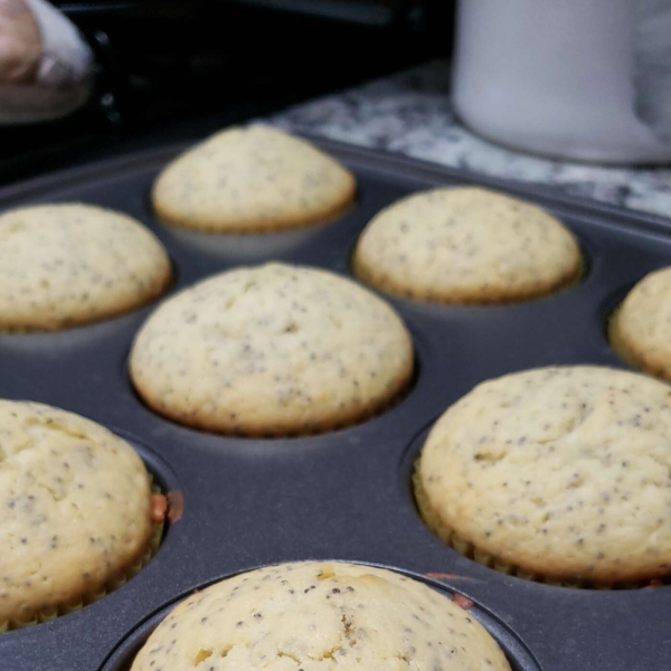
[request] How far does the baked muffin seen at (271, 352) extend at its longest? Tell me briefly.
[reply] close to 2.7 inches
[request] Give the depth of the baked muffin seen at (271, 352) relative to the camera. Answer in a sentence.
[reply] I'd estimate 12.8 inches.
